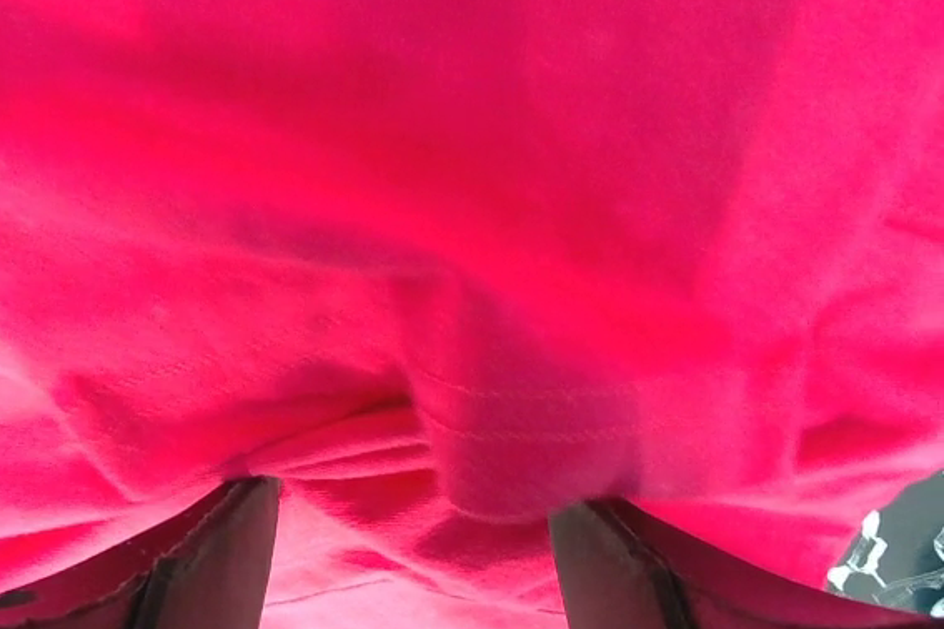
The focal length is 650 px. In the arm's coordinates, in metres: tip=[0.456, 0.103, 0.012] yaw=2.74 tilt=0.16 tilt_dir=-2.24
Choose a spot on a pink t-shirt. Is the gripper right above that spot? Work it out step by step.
Pink t-shirt: at (462, 260)
Spot straight below the gripper: (410, 476)
Error right in the image ≈ 0.009 m
Error up in the image ≈ 0.060 m
Image right, in the arm's axes = (cos(yaw), sin(yaw)) = (cos(2.74), sin(2.74)) = (-0.920, 0.391)
Image up, in the arm's axes = (-sin(yaw), cos(yaw)) = (-0.391, -0.920)
Move = error right × image right + error up × image up = 0.009 × (-0.920, 0.391) + 0.060 × (-0.391, -0.920) = (-0.032, -0.052) m
New position = tip + move = (0.456, 0.103) + (-0.032, -0.052) = (0.424, 0.051) m
Length of the move = √((-0.032)² + (-0.052)²) = 0.061 m
Lined up (within 0.02 m)? 0.061 ≥ 0.02, so no
